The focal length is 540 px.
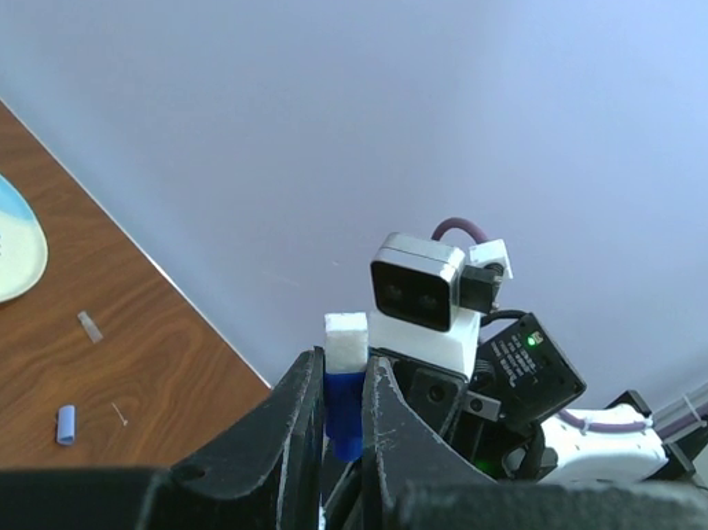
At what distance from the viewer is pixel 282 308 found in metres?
0.766

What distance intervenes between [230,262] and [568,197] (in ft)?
1.508

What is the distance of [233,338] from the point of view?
78.1 cm

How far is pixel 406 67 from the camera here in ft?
2.142

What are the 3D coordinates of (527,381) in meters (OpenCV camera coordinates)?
(0.104, 0.070, 0.315)

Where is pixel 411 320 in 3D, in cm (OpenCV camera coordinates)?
(2.9, 2.8, 26.6)

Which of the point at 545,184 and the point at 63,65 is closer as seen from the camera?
the point at 545,184

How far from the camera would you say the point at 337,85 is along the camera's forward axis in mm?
671

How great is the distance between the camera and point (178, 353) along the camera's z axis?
0.627 metres

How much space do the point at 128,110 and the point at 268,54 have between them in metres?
0.206

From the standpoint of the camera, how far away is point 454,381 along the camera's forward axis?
236mm

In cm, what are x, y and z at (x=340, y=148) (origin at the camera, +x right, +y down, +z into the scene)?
(-1.7, -14.8, 69.2)

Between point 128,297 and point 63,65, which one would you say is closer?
point 128,297

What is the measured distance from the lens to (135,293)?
63.7cm

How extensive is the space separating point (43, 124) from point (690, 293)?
89.2 centimetres

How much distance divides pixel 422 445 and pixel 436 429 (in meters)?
0.156

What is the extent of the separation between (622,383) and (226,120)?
641mm

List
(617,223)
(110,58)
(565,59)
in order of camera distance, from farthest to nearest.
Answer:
(110,58)
(617,223)
(565,59)

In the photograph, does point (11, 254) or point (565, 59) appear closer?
point (11, 254)

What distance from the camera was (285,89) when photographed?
2.242ft

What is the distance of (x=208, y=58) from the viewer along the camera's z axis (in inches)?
27.06

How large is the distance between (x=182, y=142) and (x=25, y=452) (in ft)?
1.438

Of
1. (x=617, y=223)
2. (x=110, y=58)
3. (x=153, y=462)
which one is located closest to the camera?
(x=153, y=462)
